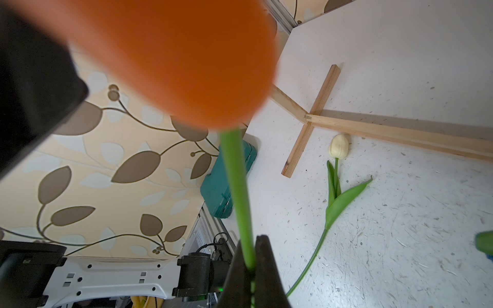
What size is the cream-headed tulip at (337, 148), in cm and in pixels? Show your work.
Physical size ≈ 4.2 cm
Opposite edges: (337, 158), (339, 134)
Apparent size = sqrt((339 - 337)^2 + (158 - 134)^2) = 24 px
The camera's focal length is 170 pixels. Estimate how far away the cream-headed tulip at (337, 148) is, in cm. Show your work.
Distance from the camera = focal length * physical size / apparent size = 170 * 4.2 / 24 = 29.8 cm
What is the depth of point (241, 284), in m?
0.068
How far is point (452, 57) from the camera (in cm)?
25.5
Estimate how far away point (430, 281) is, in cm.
20.3
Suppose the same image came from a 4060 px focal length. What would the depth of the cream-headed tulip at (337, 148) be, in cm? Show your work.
Distance from the camera = focal length * physical size / apparent size = 4060 * 4.2 / 24 = 710.5 cm
